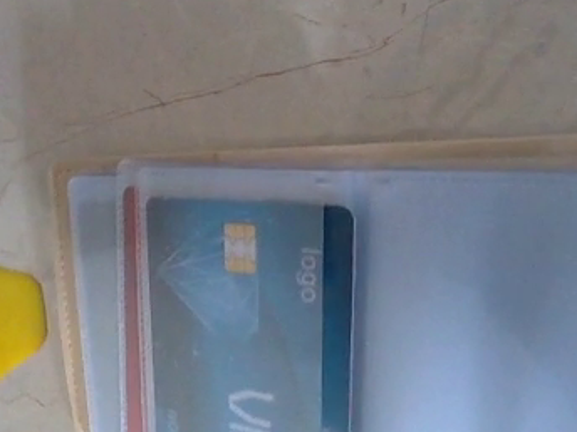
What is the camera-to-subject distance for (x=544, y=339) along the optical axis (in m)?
0.12

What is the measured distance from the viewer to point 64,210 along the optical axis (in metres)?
0.19

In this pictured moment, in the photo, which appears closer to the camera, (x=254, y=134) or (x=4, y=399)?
(x=254, y=134)

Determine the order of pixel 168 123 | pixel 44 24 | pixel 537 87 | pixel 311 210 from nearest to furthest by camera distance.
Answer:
pixel 537 87 → pixel 311 210 → pixel 168 123 → pixel 44 24

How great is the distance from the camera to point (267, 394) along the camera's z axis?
5.81 inches

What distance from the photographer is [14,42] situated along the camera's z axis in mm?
196

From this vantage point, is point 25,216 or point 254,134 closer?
point 254,134

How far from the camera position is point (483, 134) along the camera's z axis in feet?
0.42

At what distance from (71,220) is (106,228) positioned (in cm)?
1.5

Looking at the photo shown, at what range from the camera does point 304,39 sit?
145mm

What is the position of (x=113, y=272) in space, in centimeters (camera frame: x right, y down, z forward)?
(-5.0, 1.6, 18.4)

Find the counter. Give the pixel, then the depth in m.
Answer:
(197, 17), 0.159 m

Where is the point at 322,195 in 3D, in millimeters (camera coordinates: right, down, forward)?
(7, -4, 144)

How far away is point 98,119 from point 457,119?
0.323 feet

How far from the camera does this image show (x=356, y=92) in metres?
0.14

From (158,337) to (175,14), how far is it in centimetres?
8.1

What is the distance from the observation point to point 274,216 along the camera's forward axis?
14.6 centimetres

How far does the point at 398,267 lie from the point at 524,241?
2.4 centimetres
